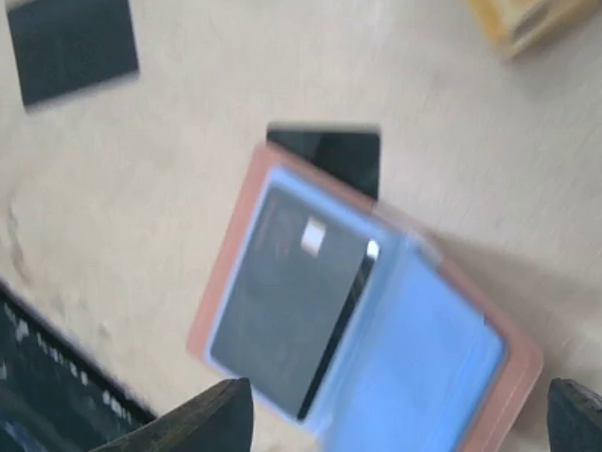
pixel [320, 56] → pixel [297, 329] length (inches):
4.3
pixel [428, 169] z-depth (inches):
9.5
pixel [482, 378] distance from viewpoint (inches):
7.6
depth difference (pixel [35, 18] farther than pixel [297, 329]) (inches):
3.7
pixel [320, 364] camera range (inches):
10.3
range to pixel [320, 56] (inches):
10.5
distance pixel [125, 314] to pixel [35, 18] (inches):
6.1
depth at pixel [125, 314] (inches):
13.5
